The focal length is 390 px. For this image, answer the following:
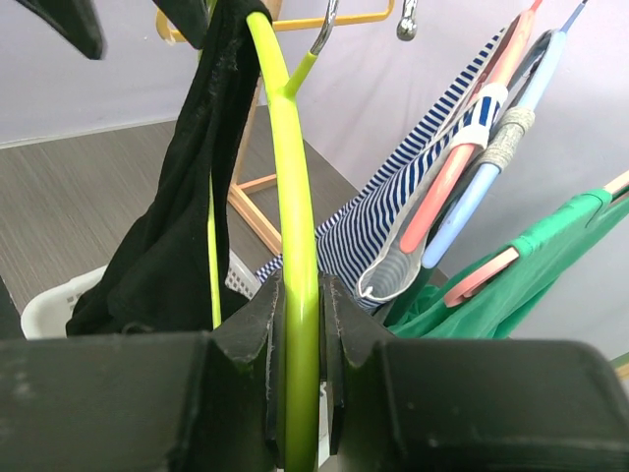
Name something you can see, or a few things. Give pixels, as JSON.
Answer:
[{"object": "hanger", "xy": [293, 147]}]

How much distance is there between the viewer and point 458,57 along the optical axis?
0.677 metres

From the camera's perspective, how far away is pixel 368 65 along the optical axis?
0.813m

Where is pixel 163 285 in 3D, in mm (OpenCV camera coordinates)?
(-105, 34, 263)

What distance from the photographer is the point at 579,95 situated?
1.876 ft

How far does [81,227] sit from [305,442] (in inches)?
26.70

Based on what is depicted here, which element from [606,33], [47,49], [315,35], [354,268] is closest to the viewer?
[354,268]

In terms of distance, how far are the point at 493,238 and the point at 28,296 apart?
788mm

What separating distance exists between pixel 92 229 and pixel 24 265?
4.40 inches

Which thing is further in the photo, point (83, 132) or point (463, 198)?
point (83, 132)

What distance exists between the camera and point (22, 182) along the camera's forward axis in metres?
0.665

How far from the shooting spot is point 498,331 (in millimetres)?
656

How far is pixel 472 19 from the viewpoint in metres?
0.641

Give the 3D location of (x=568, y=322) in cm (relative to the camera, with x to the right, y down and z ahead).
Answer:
(46.0, 15.7, 69.3)

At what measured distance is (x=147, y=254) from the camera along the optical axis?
0.262 meters

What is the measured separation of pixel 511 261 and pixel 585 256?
53.0cm

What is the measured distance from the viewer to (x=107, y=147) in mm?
782

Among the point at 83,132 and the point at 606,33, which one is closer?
the point at 606,33
